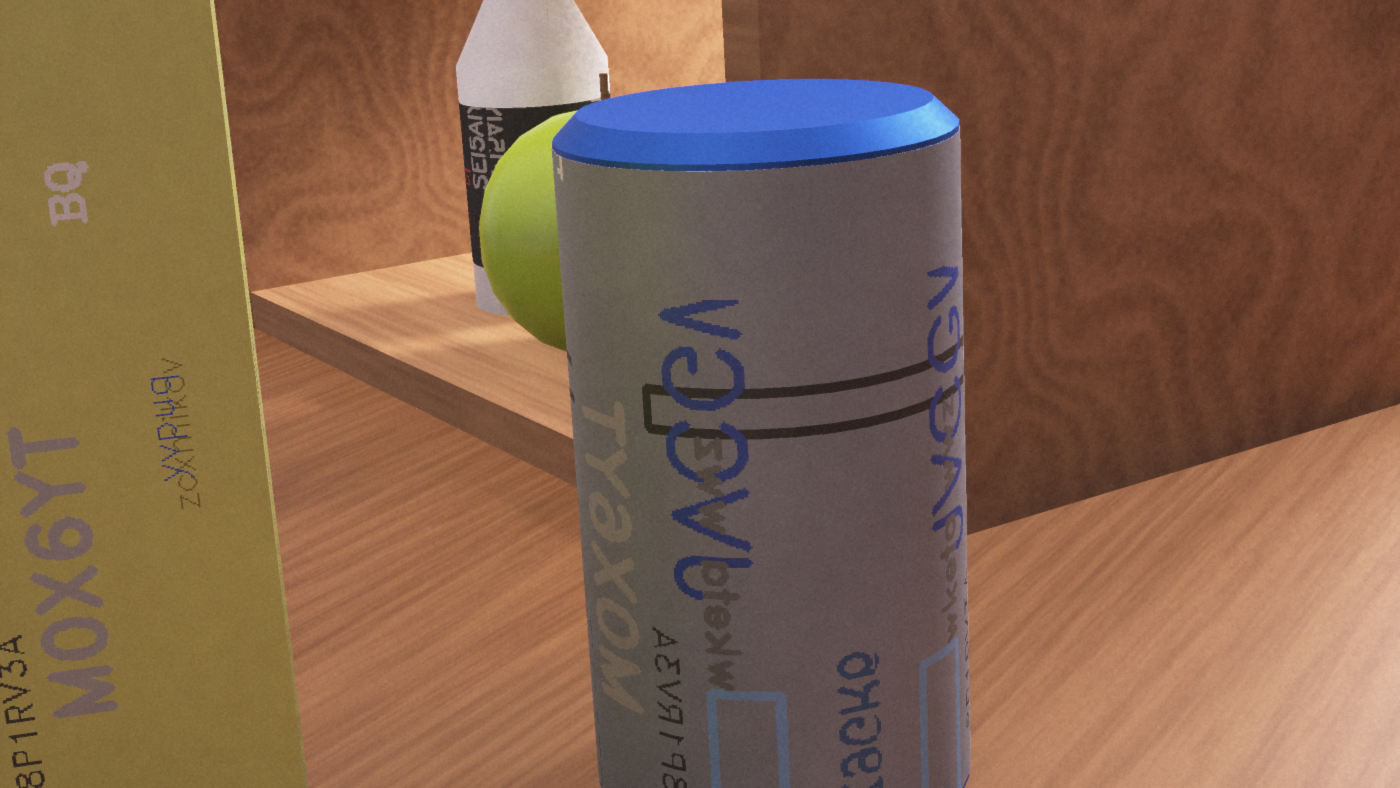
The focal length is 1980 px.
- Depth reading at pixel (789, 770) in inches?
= 12.5
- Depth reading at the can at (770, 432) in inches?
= 11.9
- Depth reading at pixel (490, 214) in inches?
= 22.4
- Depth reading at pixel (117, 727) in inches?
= 10.3
